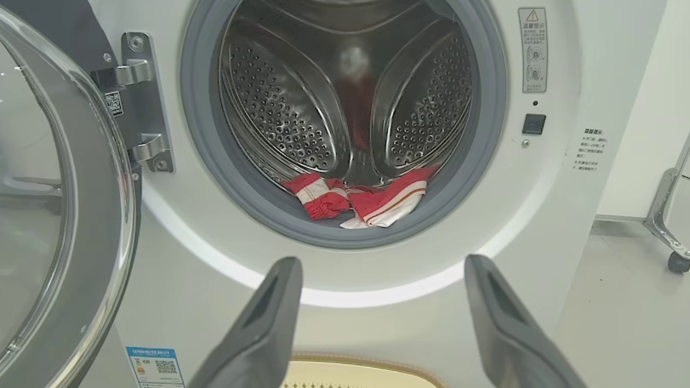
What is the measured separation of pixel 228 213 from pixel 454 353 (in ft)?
1.14

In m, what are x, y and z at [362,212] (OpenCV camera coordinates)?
(0.021, 0.021, 0.469)

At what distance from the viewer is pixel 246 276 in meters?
0.50

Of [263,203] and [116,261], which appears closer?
[116,261]

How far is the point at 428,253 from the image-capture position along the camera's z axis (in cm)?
48.8

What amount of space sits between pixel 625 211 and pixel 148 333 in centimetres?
121.8

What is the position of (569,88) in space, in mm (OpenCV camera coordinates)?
(220, -104, 397)

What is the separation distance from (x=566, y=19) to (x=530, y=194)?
0.17 meters

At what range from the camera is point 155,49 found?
0.40 meters

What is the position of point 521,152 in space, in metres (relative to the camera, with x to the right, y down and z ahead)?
(0.186, -0.043, 0.429)

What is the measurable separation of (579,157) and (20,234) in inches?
19.27

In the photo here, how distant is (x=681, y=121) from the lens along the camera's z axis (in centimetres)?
100.5

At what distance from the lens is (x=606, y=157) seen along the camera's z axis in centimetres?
40.9

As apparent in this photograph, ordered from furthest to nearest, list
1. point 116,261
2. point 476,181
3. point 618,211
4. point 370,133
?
point 618,211, point 370,133, point 476,181, point 116,261

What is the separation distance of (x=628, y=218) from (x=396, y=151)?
2.685ft

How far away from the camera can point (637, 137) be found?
1.03m

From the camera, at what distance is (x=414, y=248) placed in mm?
487

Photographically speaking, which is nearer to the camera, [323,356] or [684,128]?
[323,356]

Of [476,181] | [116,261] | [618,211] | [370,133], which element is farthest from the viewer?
[618,211]

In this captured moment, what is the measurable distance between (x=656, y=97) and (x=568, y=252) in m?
0.80

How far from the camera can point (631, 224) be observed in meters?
1.13

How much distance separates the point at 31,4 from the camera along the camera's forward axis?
0.28 m

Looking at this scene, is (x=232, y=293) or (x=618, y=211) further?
(x=618, y=211)
